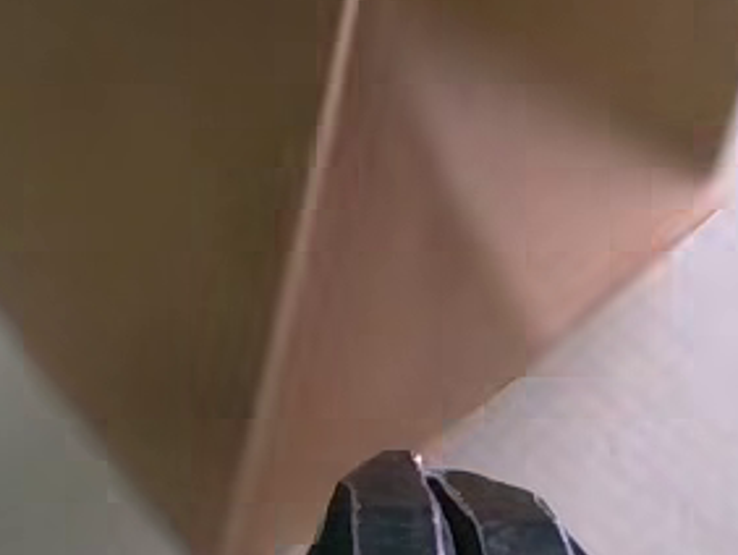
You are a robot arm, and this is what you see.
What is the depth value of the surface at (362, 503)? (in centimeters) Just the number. 7.7
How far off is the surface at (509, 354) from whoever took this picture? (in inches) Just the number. 5.4
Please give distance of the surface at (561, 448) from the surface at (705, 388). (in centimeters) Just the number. 2.4
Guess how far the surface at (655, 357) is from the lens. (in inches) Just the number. 5.9
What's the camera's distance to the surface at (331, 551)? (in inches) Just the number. 2.9
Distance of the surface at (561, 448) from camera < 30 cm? yes
